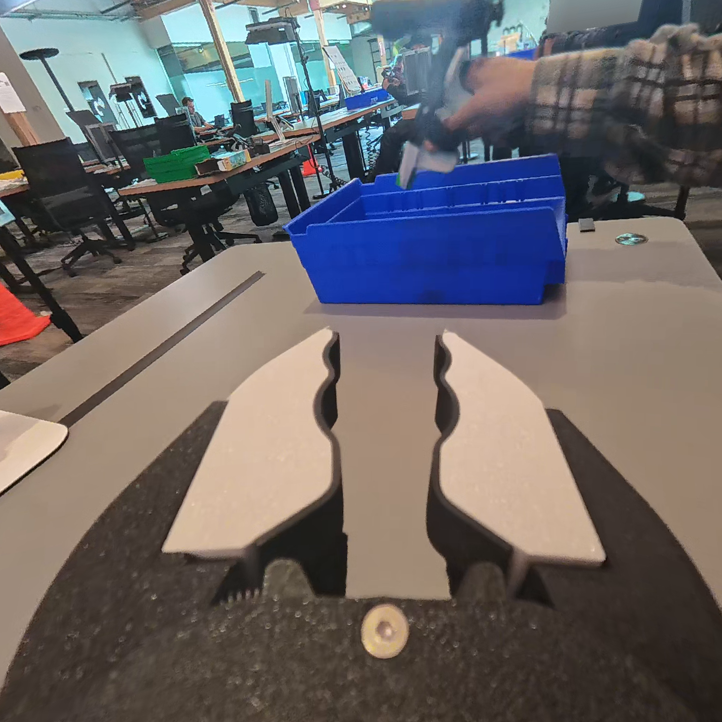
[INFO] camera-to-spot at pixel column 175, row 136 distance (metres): 3.91
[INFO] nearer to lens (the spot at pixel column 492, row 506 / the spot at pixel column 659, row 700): spot at pixel column 659, row 700
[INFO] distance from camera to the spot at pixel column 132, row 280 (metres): 3.38
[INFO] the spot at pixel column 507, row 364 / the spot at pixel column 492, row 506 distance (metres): 0.28
